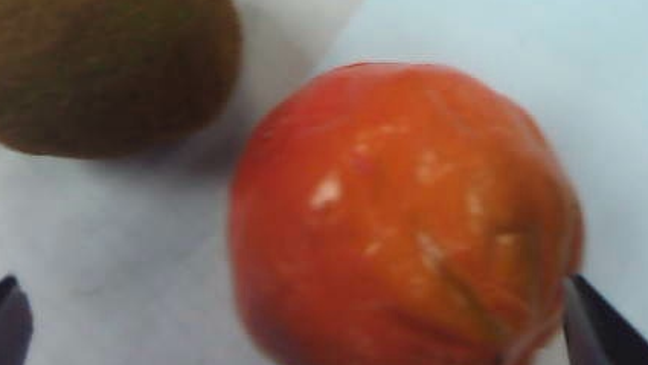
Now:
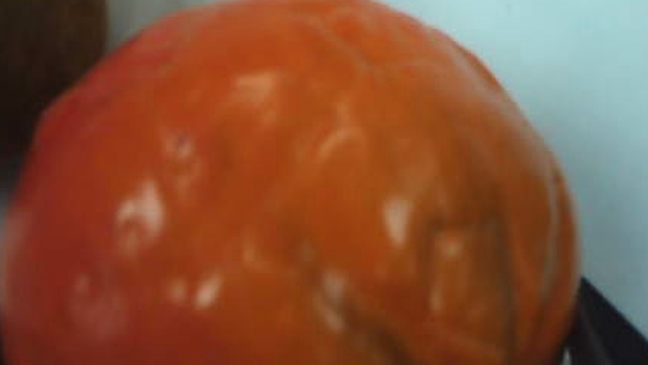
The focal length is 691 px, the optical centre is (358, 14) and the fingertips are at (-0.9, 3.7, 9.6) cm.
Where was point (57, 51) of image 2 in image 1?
[219, 66]
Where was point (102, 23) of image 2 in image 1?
[245, 48]
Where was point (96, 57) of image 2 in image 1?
[241, 71]
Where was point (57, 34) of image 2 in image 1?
[219, 55]
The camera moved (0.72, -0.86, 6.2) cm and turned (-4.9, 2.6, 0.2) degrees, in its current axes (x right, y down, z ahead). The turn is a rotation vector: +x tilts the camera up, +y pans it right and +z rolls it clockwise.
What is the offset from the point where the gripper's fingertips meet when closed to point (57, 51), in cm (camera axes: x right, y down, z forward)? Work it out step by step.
Same point in image 1: (219, 66)
Lens distortion: small
Corrected for the turn = (219, 66) rotated by (4.9, -2.6, -0.2) degrees = (187, 8)
Disparity in x = 187 − 57 = 130 px
Pixels from centre = 187 − 358 = -171 px
Depth = (focal length × move right − pixels from centre × move ahead) ÷ disparity = (691 × 0.72 − (-171) × 6.2) ÷ 130 = (497.52 − (-1060.2)) ÷ 130 = 1557.72 ÷ 130 = 12.0 cm
Right of the camera = (x − centre x) × depth ÷ focal length = (57 − 358) × 12.0 ÷ 691 = -5.2 cm
Down from the camera = (y − centre y) × depth ÷ focal length = (51 − 14) × 12.0 ÷ 691 = 0.6 cm
Offset = (right, down, depth) − fingertips = (-5.2, 0.6, 12.0) − (-0.9, 3.7, 9.6) = (-4.3, -3.1, 2.4) cm
Between the fingers? no
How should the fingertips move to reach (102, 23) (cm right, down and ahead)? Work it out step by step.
Same point in image 1: (245, 48)
Lens distortion: small
Corrected for the turn = (245, 48) rotated by (4.9, -2.6, -0.2) degrees = (213, -11)
Disparity in x = 213 − 102 = 111 px
Pixels from centre = 213 − 358 = -145 px
Depth = (focal length × move right − pixels from centre × move ahead) ÷ disparity = (691 × 0.72 − (-145) × 6.2) ÷ 111 = (497.52 − (-899)) ÷ 111 = 1396.52 ÷ 111 = 12.6 cm
Right of the camera = (x − centre x) × depth ÷ focal length = (102 − 358) × 12.6 ÷ 691 = -4.7 cm
Down from the camera = (y − centre y) × depth ÷ focal length = (23 − 14) × 12.6 ÷ 691 = 0.2 cm
Offset = (right, down, depth) − fingertips = (-4.7, 0.2, 12.6) − (-0.9, 3.7, 9.6) = (-3.8, -3.5, 3.0) cm
Between the fingers? no
